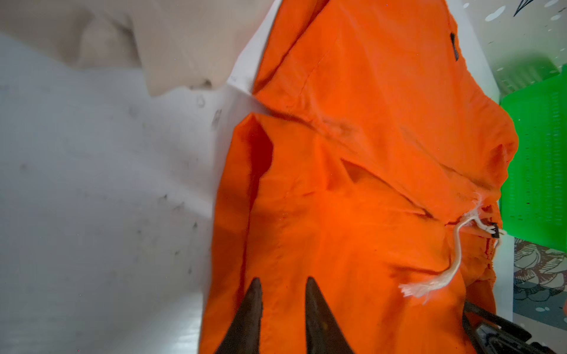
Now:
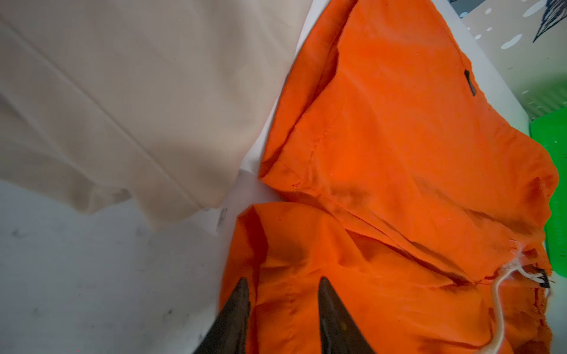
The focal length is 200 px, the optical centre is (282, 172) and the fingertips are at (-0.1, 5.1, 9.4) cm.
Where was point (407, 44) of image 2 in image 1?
out of view
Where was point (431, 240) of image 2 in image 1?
[408, 182]
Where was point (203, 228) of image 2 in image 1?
[198, 123]
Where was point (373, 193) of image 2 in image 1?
[360, 129]
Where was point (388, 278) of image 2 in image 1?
[370, 203]
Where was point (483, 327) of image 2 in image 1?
[444, 256]
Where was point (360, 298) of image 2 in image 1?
[343, 226]
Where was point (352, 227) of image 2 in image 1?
[341, 154]
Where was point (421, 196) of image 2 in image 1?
[402, 142]
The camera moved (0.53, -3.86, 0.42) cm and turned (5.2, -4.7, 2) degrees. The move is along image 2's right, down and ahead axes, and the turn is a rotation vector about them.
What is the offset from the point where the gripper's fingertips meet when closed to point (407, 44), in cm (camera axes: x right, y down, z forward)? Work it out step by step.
Same point in image 1: out of view, so can't triangulate
Depth by eye ≈ 21.0 cm
Right of the camera ≈ 13.2 cm
Down from the camera ≈ -12.7 cm
From the fingertips = (right, down, depth) − fingertips = (13.2, -12.7, 21.0) − (-0.1, 5.1, 9.4) = (13.3, -17.8, 11.6) cm
Between the fingers? no
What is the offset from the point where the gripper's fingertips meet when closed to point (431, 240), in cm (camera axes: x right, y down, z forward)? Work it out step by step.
Same point in image 1: (408, 182)
Lens distortion: small, but non-square pixels can throw off triangulation
Depth by eye ≈ 17.8 cm
Right of the camera ≈ 13.4 cm
Down from the camera ≈ 5.7 cm
From the fingertips = (right, down, depth) − fingertips = (13.4, 5.7, 17.8) − (-0.1, 5.1, 9.4) = (13.5, 0.6, 8.4) cm
Between the fingers? no
